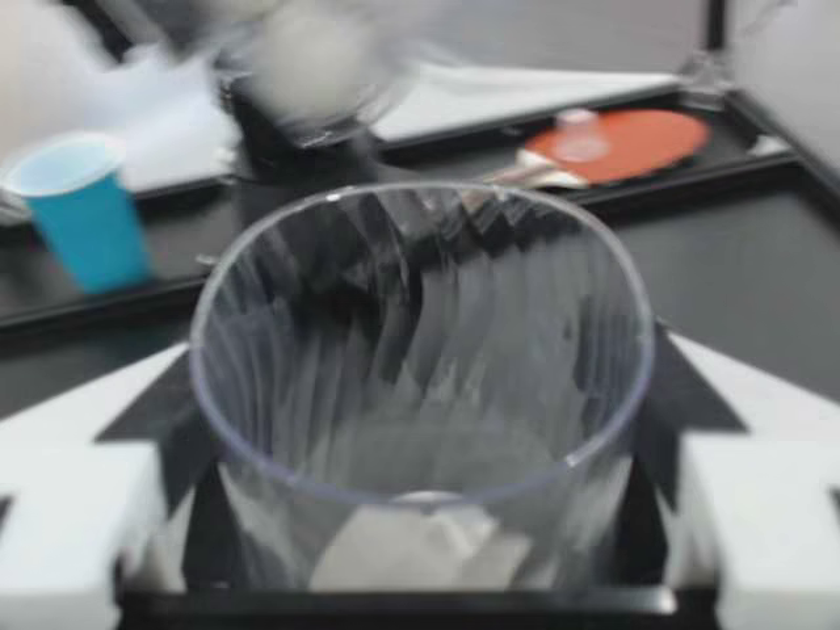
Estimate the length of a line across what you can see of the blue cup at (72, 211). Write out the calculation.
True size ≈ 13.5 cm
Edge pixels: (55, 138), (91, 293)
Size in pixels = √((91 − 55)² + (293 − 138)²) = 159 px
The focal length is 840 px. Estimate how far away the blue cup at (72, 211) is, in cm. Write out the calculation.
Distance = focal length × true size ÷ size in pixels = 840 × 13.5 ÷ 159 = 71.3 cm
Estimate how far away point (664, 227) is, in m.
0.69
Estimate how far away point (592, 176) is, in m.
0.74
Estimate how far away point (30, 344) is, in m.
0.68
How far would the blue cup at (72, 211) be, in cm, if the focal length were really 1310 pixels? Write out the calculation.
Distance = focal length × true size ÷ size in pixels = 1310 × 13.5 ÷ 159 = 111.2 cm
